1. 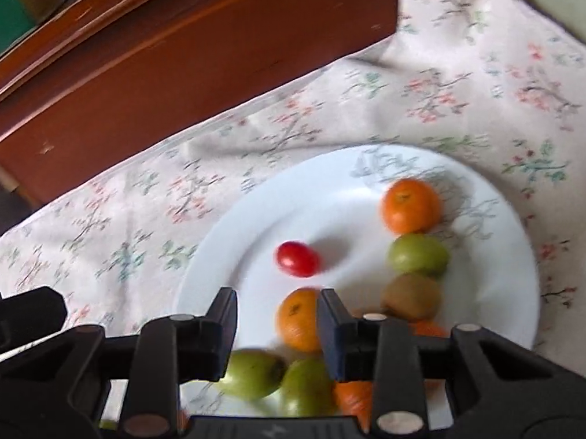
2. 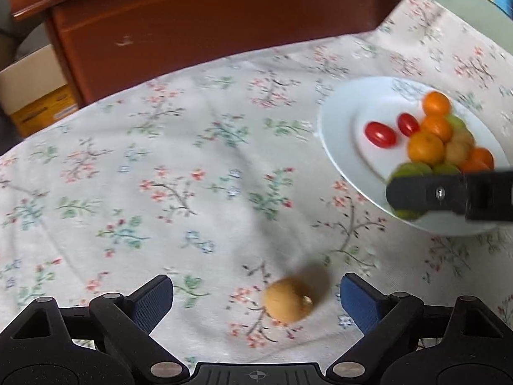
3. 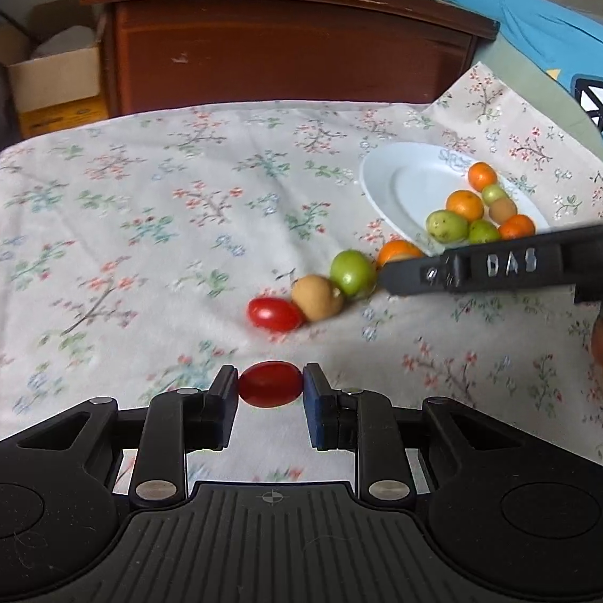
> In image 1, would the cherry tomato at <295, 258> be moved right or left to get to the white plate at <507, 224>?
right
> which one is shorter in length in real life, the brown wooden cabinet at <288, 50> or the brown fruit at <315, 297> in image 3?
brown fruit
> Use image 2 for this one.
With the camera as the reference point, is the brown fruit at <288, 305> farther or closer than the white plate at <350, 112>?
closer
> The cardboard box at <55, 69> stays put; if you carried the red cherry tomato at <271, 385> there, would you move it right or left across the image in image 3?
left
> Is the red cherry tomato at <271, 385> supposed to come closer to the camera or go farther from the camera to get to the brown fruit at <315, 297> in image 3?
farther
